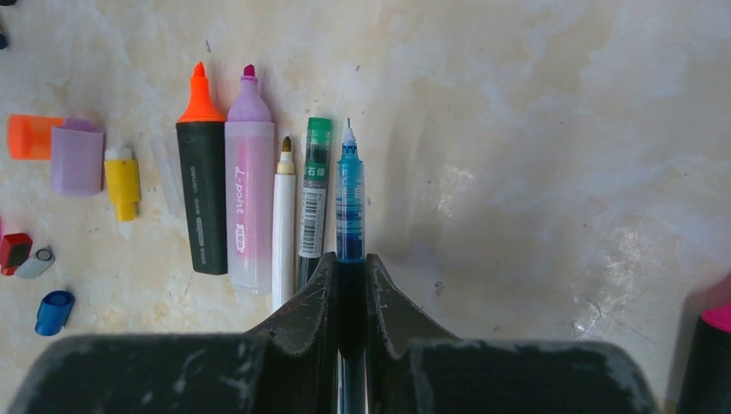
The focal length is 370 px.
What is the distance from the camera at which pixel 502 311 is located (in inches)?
5.41

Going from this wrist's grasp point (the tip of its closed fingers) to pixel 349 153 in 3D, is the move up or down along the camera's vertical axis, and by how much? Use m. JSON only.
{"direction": "up", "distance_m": 0.039}

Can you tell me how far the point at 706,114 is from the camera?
107 millimetres

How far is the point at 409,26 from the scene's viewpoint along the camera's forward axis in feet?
0.460

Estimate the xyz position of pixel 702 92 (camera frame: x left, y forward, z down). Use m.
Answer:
(-0.098, 0.107, -0.034)

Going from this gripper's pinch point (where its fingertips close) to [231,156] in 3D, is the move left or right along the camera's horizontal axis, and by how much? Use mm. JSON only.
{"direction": "left", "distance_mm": 56}

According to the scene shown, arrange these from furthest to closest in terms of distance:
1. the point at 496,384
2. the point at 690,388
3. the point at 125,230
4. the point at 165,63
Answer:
the point at 125,230 > the point at 165,63 > the point at 690,388 > the point at 496,384

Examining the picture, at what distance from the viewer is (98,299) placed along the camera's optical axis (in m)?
0.244

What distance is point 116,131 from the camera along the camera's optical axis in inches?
8.56

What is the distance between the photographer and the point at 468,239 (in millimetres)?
140

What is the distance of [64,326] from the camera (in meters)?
0.265

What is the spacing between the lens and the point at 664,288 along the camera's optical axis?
0.116 m

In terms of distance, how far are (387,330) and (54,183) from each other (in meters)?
0.232

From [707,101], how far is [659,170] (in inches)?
0.87

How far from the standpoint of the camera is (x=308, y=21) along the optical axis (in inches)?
6.20

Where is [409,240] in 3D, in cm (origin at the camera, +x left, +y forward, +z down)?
(-1.8, 14.9, 1.2)

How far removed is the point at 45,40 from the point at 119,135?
0.092 meters

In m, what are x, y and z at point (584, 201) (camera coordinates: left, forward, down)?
(-0.072, 0.122, -0.003)

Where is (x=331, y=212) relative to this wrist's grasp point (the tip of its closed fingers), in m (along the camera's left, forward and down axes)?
(0.011, 0.014, -0.019)

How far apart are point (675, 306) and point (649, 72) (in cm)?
7.3

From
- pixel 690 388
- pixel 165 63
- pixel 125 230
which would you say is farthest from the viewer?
pixel 125 230

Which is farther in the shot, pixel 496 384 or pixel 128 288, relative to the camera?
pixel 128 288

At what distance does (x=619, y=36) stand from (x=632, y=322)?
0.298 ft

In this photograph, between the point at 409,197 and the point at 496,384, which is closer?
the point at 496,384

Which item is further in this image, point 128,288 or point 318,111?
point 128,288

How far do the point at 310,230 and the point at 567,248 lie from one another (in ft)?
0.322

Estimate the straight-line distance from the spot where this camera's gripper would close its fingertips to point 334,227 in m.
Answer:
0.021
